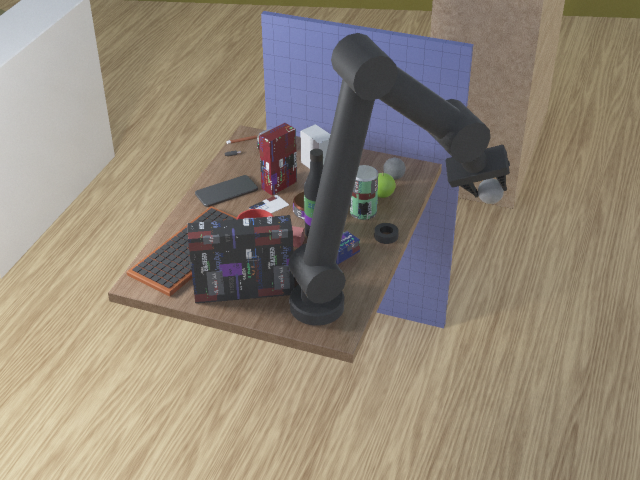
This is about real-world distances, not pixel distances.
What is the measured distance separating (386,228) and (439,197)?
0.601 metres

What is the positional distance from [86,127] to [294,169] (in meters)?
1.528

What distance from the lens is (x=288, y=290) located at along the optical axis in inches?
86.90

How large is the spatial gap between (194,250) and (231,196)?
0.414 metres

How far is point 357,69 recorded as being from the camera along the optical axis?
70.69 inches

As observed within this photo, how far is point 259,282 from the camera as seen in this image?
2182 millimetres

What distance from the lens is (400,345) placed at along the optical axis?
319.7 cm

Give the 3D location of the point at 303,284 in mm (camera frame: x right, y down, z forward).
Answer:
(-34, 93, 2079)

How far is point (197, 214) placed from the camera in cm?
245.1

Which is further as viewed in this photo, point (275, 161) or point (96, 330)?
point (96, 330)

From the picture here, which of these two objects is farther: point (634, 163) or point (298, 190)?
point (634, 163)

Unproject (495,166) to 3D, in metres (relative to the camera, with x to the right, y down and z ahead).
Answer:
(0.365, -0.153, 2.070)

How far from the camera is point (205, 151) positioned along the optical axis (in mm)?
4075

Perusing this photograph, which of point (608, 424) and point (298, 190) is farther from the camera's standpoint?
point (608, 424)

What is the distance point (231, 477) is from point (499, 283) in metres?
1.191

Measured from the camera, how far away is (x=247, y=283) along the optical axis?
2179 millimetres

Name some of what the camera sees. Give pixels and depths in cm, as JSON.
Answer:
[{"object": "can", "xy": [365, 193], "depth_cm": 237.5}]

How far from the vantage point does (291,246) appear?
213.0cm
